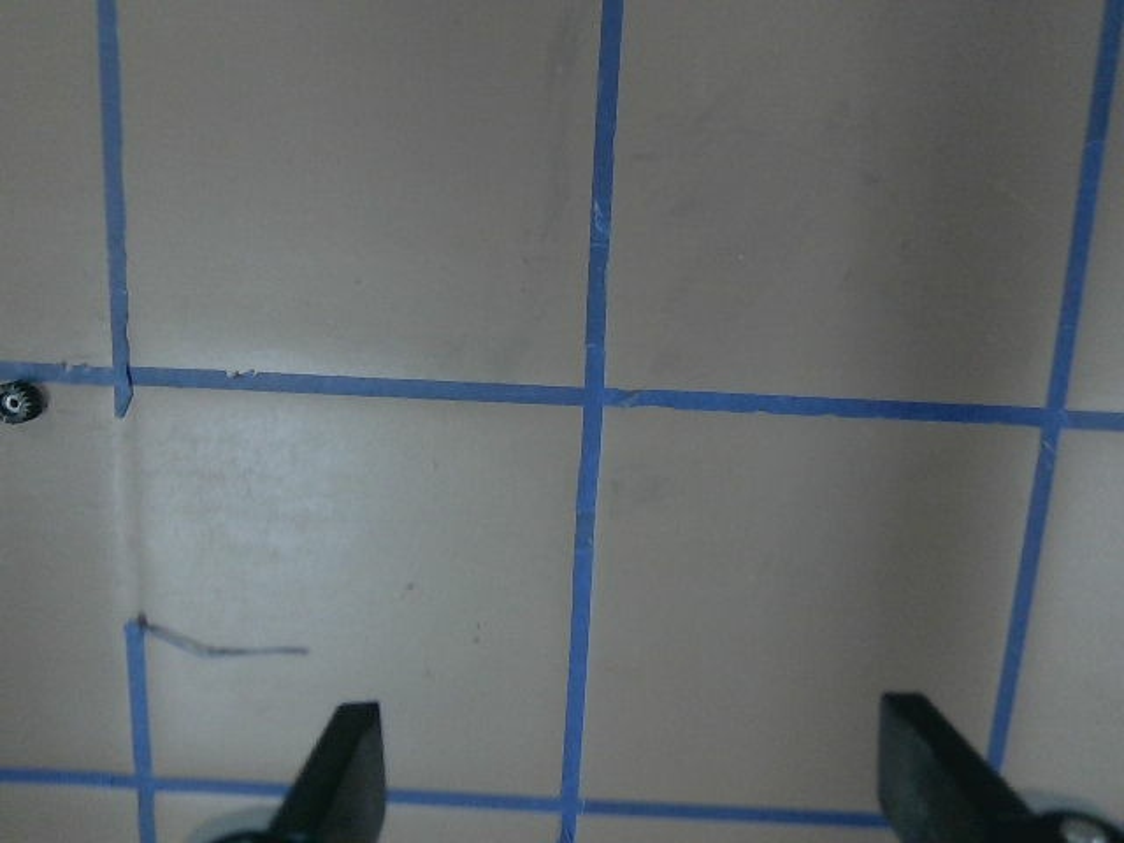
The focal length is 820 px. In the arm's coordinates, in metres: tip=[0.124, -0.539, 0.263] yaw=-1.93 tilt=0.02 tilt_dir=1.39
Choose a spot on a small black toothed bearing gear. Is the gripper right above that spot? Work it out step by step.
Small black toothed bearing gear: pixel (21, 403)
Where the gripper would land: (599, 471)
Offset right in the picture ~ -0.298 m
Offset up in the picture ~ 0.044 m
Picture right, in the arm's axes = (cos(yaw), sin(yaw)) = (cos(-1.93), sin(-1.93)) = (-0.352, -0.936)
Picture up, in the arm's axes = (-sin(yaw), cos(yaw)) = (0.936, -0.352)
Move = offset right * picture right + offset up * picture up = -0.298 * (-0.352, -0.936) + 0.044 * (0.936, -0.352) = (0.146, 0.263) m
Target = tip + move = (0.124, -0.539) + (0.146, 0.263) = (0.270, -0.276) m
Length of the move = sqrt(0.146**2 + 0.263**2) = 0.301 m
Lined up (within 0.02 m)? 0.301 >= 0.02, so no
